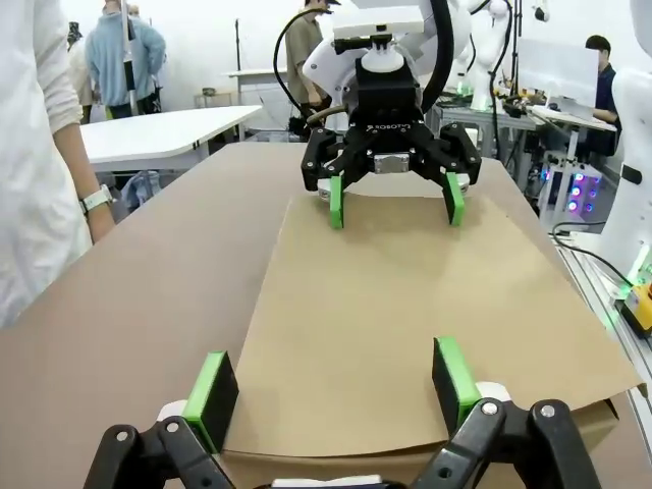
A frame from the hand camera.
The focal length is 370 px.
What is the direct line distance between the point at x=573, y=174 and the box lid seen at x=408, y=307, in cm? Reply in plain English.
Answer:
Between the point at x=573, y=174 and the box lid seen at x=408, y=307, the distance is 242.4 cm.
What is the direct line distance between the point at x=219, y=346 and the point at x=224, y=46, in cm? Reply in plain English.
Answer:
Between the point at x=219, y=346 and the point at x=224, y=46, the distance is 428.0 cm.
What is the direct line distance between the point at x=518, y=285 and the point at x=452, y=269, in cm? Reply in plain English.
Answer:
Between the point at x=518, y=285 and the point at x=452, y=269, the distance is 4.4 cm.
What is the direct line distance between the point at x=129, y=318 and the point at x=476, y=169, in cm? Reply in plain English.
Answer:
Between the point at x=129, y=318 and the point at x=476, y=169, the distance is 33.9 cm.
Need the farther of the point at x=224, y=46 and the box lid seen at x=408, y=307 from the camera. Reply in plain English.
Answer:
Of the point at x=224, y=46 and the box lid seen at x=408, y=307, the one farther from the camera is the point at x=224, y=46.
